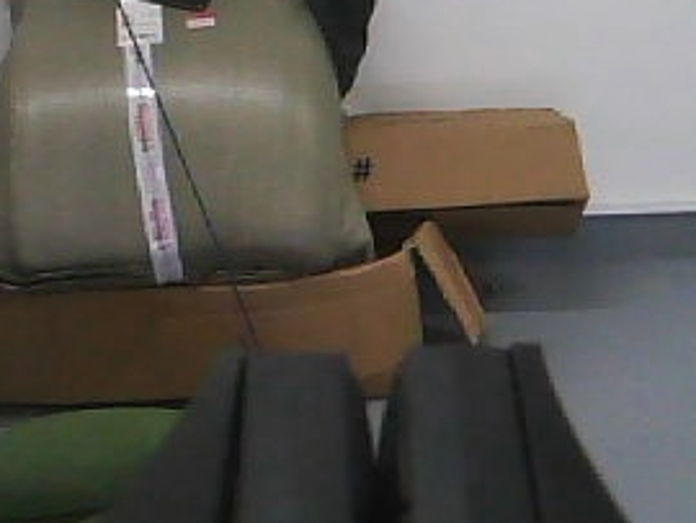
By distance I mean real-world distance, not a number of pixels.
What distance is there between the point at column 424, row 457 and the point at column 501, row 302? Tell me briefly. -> Best guess: 2.43 metres.
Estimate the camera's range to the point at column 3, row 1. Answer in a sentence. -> The camera is 2.45 metres from the point at column 3, row 1.
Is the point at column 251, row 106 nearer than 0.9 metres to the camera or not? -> no
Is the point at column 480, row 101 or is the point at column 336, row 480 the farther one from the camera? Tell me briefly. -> The point at column 480, row 101, I'd say.
